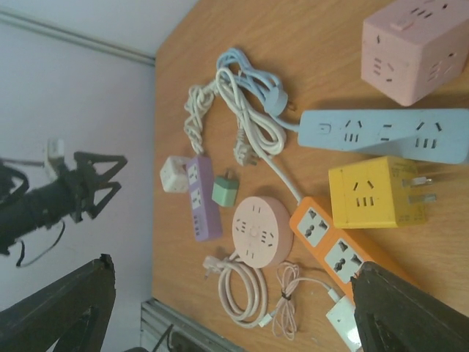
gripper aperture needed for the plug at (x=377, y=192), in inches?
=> 2
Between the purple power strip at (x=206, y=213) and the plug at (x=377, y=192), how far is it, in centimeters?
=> 33
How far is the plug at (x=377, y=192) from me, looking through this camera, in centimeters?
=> 24
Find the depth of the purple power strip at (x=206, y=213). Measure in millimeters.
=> 514
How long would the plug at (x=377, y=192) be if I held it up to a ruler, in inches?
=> 3
